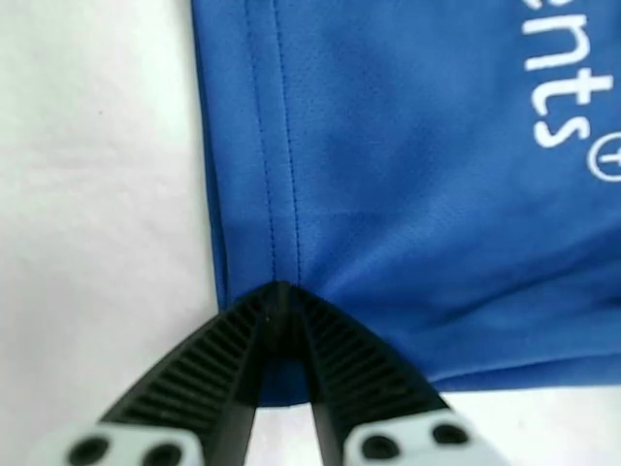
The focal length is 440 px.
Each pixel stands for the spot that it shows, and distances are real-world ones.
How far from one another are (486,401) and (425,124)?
3.16 inches

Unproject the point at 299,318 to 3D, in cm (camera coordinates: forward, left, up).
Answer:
(11.0, 0.3, -2.1)

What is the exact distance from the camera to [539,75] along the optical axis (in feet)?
0.37

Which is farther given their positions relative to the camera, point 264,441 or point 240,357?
point 264,441

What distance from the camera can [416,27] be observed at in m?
0.11

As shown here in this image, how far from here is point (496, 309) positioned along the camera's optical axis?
4.65 inches

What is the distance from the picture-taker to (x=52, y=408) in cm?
14.0

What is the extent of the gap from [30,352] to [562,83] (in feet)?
0.56

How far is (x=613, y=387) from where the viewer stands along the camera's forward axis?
123 mm

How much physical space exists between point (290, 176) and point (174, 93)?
39 mm

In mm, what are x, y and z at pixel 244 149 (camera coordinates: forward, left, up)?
(117, 18, 23)

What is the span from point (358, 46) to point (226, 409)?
90 millimetres

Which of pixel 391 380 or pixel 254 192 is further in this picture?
pixel 254 192

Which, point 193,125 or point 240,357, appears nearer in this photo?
point 240,357

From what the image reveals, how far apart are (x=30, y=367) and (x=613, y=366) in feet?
0.56

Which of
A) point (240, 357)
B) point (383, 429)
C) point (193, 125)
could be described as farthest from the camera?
point (193, 125)

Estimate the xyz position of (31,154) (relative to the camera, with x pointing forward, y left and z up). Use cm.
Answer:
(12.6, 8.0, 2.3)

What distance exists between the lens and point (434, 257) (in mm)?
118

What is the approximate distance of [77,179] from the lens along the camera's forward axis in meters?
0.13

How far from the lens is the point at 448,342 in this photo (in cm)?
11.8

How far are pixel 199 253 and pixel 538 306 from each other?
9.4 cm

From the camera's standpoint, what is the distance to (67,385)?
138 mm

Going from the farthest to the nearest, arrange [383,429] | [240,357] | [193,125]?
[193,125]
[240,357]
[383,429]
